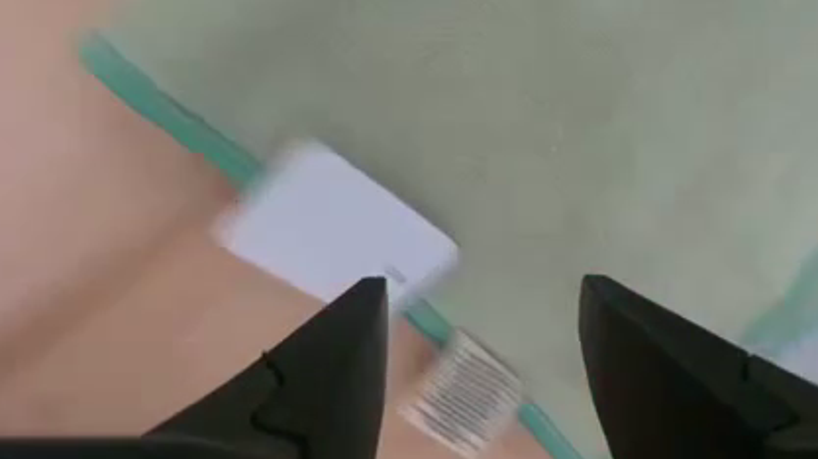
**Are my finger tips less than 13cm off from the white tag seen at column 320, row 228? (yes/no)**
yes

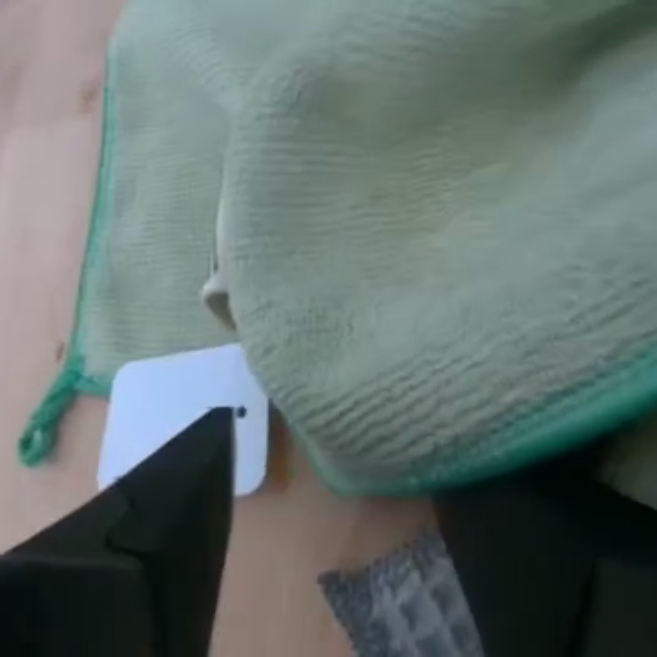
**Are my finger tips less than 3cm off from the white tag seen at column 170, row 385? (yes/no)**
no

